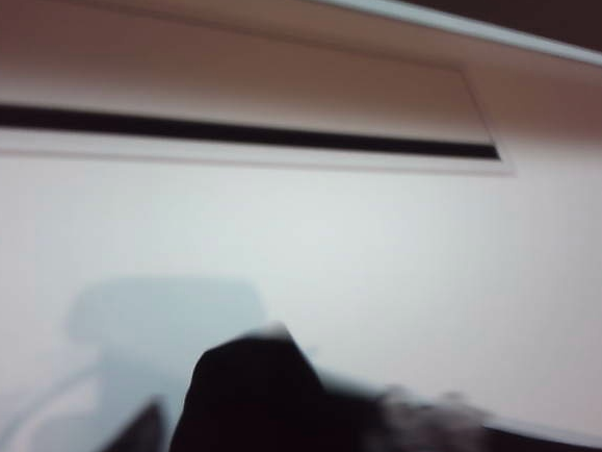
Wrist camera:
How far from the spot at (225, 19) is the spot at (186, 38), in m? Round it.

Approximately 0.04 m.

The spot at (225, 19) or the spot at (61, 55): which one is nearer the camera?

The spot at (61, 55).

Compare the depth of the spot at (182, 290) and the spot at (186, 38). Which is farther?

The spot at (186, 38).

